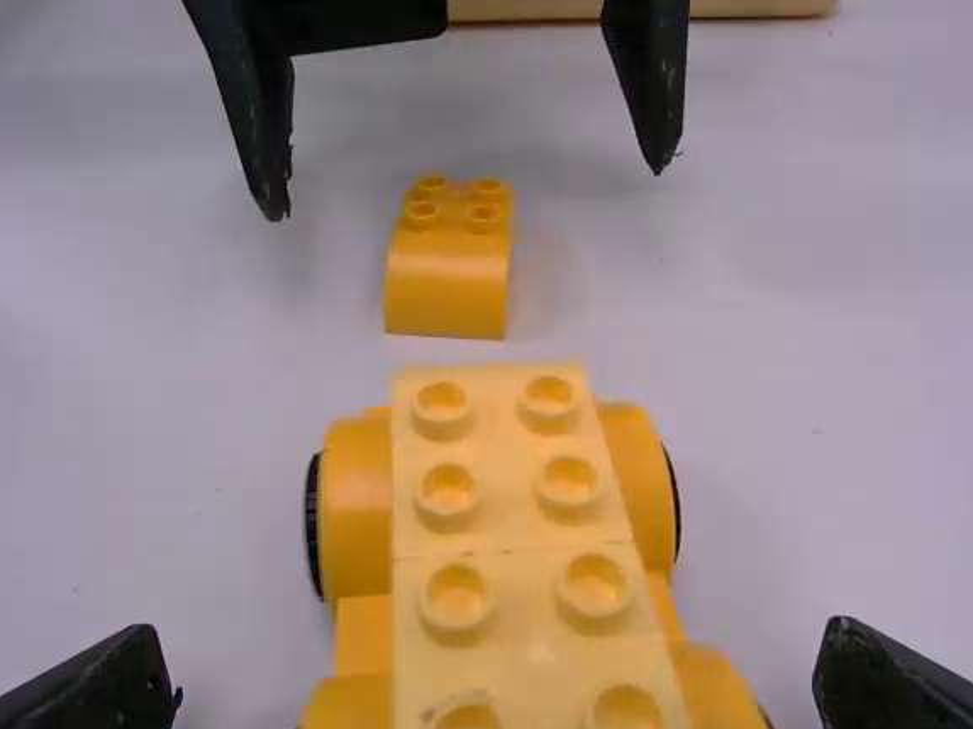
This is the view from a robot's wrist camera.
[request] Needed: the hand-frame displacement taking the fingertips to the yellow wheeled build at [492, 516].
[reply] left by 0.0 cm, up by 2.2 cm and forward by 0.3 cm
[request] In which direction and by how much should the end effector translate sideways to align with the pale yellow block at [538, 665]?
[reply] right by 0.5 cm
[request] The pale yellow block at [538, 665] is how far from the camera?
[reply] approx. 7.4 cm
